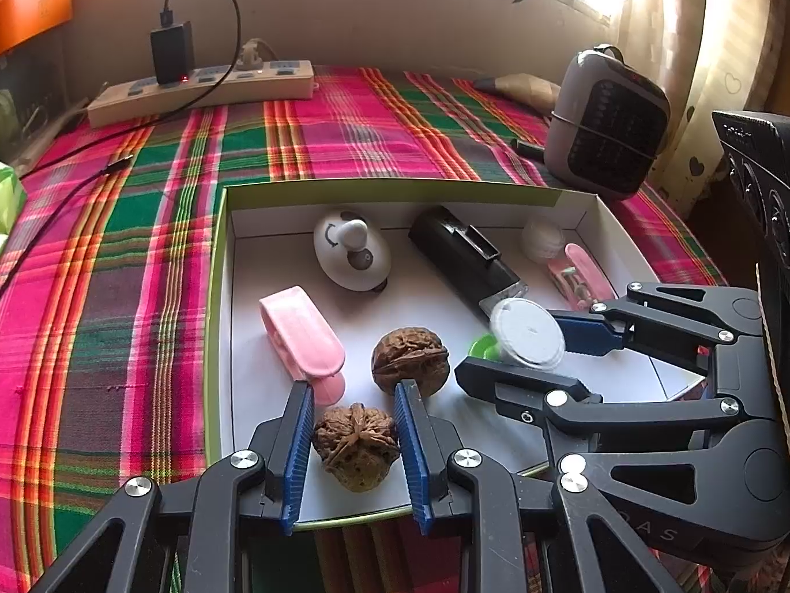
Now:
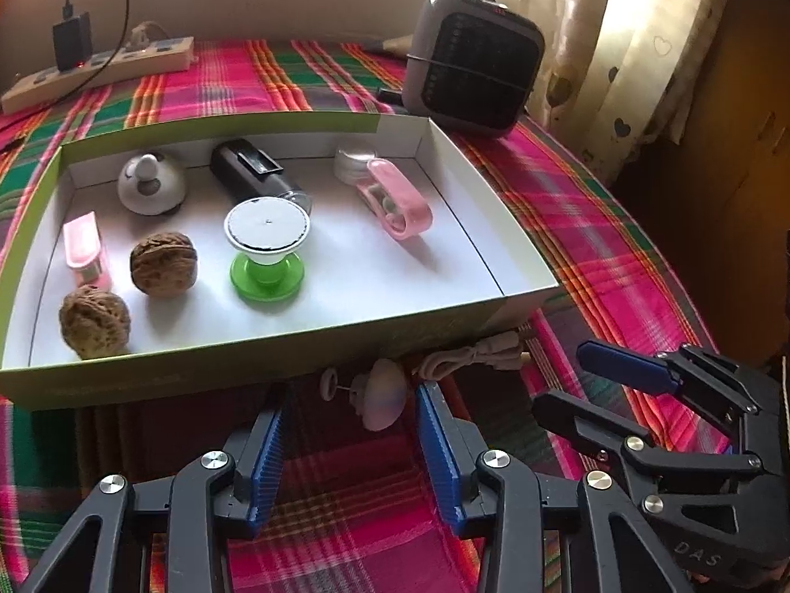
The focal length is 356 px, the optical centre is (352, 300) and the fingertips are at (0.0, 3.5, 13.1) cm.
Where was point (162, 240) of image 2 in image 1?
[419, 342]
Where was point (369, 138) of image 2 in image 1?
[547, 212]
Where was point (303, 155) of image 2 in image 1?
[487, 224]
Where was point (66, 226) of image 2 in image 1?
[266, 302]
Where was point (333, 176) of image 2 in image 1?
[520, 251]
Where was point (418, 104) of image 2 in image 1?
[564, 168]
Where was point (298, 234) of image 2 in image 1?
[558, 345]
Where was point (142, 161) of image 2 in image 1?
[349, 228]
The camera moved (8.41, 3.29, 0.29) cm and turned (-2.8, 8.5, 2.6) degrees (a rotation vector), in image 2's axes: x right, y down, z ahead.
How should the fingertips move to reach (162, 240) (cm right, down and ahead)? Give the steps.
In image 1: (419, 342)
Lens distortion: too large to triangulate
Depth ≈ 12.9 cm
Right of the camera ≈ -7.8 cm
Down from the camera ≈ -2.5 cm
From the fingertips = (right, down, depth) - fingertips = (-7.8, -2.5, 12.9) - (0.0, 3.5, 13.1) = (-7.8, -6.0, -0.2) cm
If I closed now, would that point be between the fingertips? no
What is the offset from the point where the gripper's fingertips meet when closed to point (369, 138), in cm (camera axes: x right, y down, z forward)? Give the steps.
In image 1: (547, 212)
Lens distortion: too large to triangulate
Depth ≈ 21.9 cm
Right of the camera ≈ 1.1 cm
Down from the camera ≈ -10.8 cm
From the fingertips = (right, down, depth) - fingertips = (1.1, -10.8, 21.9) - (0.0, 3.5, 13.1) = (1.1, -14.3, 8.8) cm
If I closed now, would that point be between the fingertips? no
